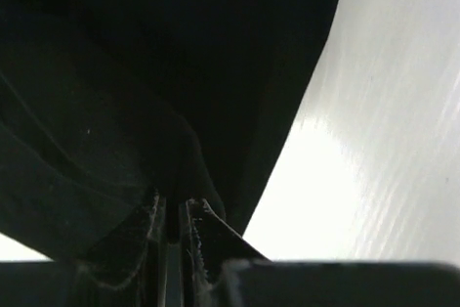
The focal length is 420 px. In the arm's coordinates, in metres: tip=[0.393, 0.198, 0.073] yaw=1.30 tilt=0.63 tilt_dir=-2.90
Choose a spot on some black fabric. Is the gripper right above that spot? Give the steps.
Black fabric: at (78, 37)
Where the gripper would land: (214, 138)
Error right in the picture ≈ -0.061 m
Error up in the picture ≈ 0.045 m
Picture right, in the arm's axes = (cos(yaw), sin(yaw)) = (cos(1.30), sin(1.30)) = (0.267, 0.964)
Picture up, in the arm's axes = (-sin(yaw), cos(yaw)) = (-0.964, 0.267)
Move = error right · picture right + error up · picture up = -0.061 · (0.267, 0.964) + 0.045 · (-0.964, 0.267) = (-0.060, -0.047) m
Goal = tip + move = (0.393, 0.198) + (-0.060, -0.047) = (0.333, 0.151) m
Length of the move = √((-0.060)² + (-0.047)²) = 0.076 m
Lined up (within 0.02 m)? 0.076 ≥ 0.02, so no
